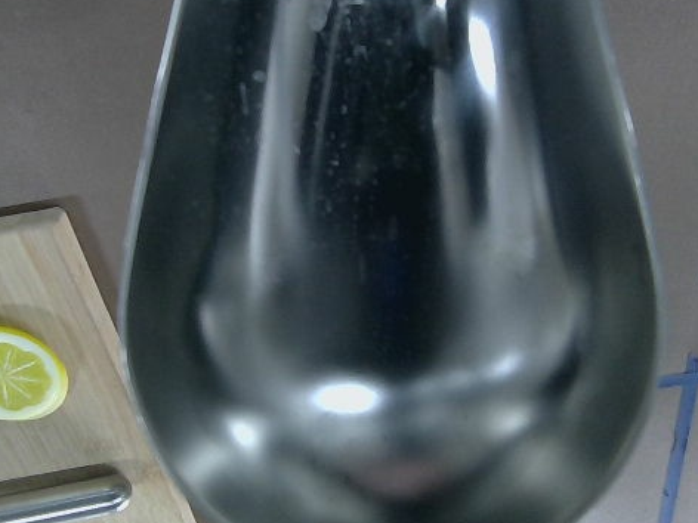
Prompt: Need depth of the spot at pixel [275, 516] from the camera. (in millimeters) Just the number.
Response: 161

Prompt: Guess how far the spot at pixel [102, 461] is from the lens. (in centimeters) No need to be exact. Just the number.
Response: 42

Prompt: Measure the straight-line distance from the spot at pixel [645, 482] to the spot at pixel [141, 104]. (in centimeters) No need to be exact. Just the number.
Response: 42

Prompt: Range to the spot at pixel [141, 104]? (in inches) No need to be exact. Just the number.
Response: 13

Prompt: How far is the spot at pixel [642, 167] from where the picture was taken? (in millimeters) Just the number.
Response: 354

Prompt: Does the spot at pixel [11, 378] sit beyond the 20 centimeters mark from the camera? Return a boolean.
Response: true

